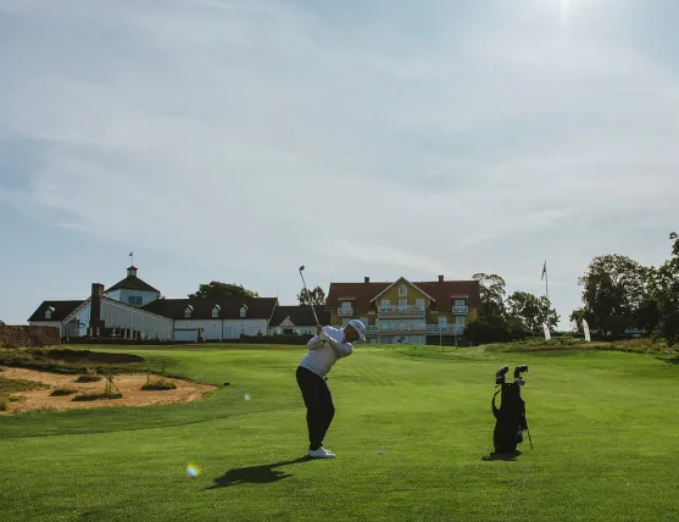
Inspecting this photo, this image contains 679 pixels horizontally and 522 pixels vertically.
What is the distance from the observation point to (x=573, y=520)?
6488mm

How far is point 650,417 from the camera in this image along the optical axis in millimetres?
15742

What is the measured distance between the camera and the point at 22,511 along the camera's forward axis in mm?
7019

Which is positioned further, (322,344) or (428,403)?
(428,403)

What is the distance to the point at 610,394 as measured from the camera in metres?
26.4

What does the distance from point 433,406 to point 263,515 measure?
13.7 meters

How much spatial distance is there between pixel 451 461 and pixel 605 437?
381 centimetres

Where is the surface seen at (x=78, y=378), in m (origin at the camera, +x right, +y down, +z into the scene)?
(-12.64, 5.71, 34.31)

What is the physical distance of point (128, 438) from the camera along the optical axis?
14.0m

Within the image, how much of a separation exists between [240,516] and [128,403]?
68.2 feet

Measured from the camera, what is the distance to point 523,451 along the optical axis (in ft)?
34.9

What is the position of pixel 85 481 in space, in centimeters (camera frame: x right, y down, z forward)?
(-304, 264, 847)

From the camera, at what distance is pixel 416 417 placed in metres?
16.6

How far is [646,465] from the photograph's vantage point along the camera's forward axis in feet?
29.5

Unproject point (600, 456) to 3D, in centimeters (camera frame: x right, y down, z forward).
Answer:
(357, 268, 977)

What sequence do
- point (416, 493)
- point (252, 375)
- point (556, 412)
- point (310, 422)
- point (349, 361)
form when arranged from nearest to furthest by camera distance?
point (416, 493), point (310, 422), point (556, 412), point (252, 375), point (349, 361)

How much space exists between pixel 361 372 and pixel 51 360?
1841 cm

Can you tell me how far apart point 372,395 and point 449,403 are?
5322 mm

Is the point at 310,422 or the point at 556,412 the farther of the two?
the point at 556,412

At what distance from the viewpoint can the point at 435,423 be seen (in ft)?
49.7

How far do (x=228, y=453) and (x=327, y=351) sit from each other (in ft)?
7.25

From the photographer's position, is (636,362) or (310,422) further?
(636,362)

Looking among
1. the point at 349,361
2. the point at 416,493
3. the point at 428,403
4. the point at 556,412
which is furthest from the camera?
the point at 349,361
